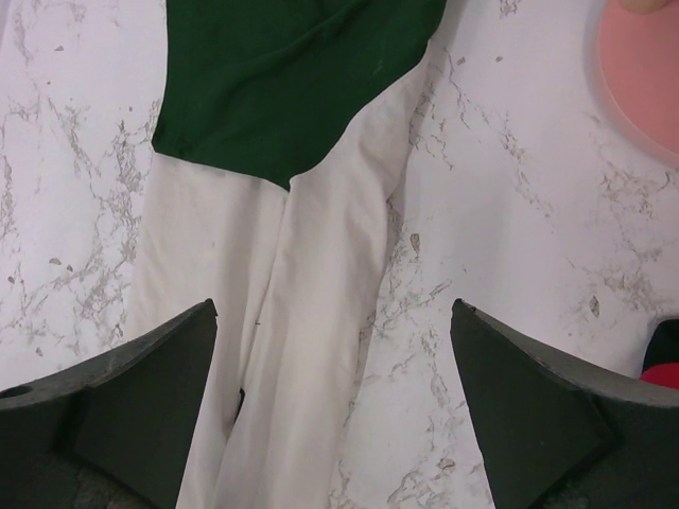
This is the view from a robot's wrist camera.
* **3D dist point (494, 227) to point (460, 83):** 11 centimetres
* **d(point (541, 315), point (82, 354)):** 41 centimetres
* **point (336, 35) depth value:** 33 centimetres
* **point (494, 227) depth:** 30 centimetres
